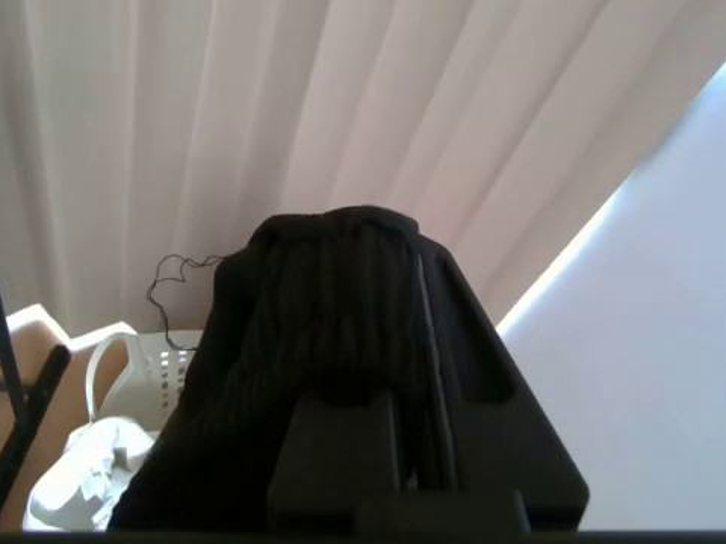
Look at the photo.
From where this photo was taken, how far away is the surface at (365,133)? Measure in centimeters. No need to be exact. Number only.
84
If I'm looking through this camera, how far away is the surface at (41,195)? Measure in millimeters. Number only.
882
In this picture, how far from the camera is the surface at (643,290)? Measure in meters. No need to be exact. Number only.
0.86
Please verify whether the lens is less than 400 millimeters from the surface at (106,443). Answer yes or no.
No.
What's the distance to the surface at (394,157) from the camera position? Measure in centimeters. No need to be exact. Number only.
88
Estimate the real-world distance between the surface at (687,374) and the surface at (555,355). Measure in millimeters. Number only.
295
